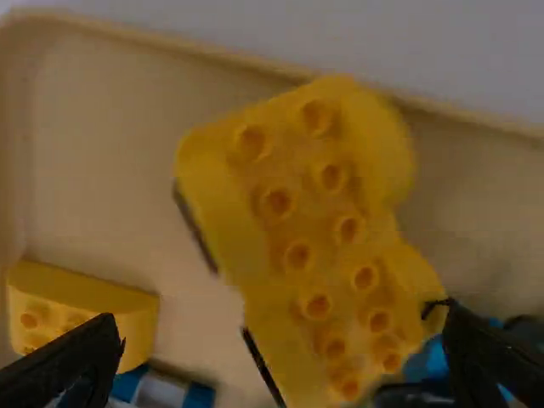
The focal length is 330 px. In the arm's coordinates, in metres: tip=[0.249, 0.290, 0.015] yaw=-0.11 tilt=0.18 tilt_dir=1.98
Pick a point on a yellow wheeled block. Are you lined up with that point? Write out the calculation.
Yellow wheeled block: pixel (52, 299)
Where the gripper would land: (281, 327)
Error right in the image ≈ -0.090 m
Error up in the image ≈ -0.010 m, ignoring height (the point only appears above the landing spot because of the viewpoint)
Image right, in the arm's axes = (cos(yaw), sin(yaw)) = (cos(-0.11), sin(-0.11)) = (0.994, -0.110)
Image up, in the arm's axes = (-sin(yaw), cos(yaw)) = (0.110, 0.994)
Move = error right · image right + error up · image up = -0.090 · (0.994, -0.110) + (-0.010) · (0.110, 0.994) = (-0.091, 0.000) m
Target = tip + move = (0.249, 0.290) + (-0.091, 0.000) = (0.158, 0.290) m
Distance to move = √((-0.091)² + 0.000²) = 0.091 m
Lined up (within 0.02 m)? 0.091 ≥ 0.02, so no
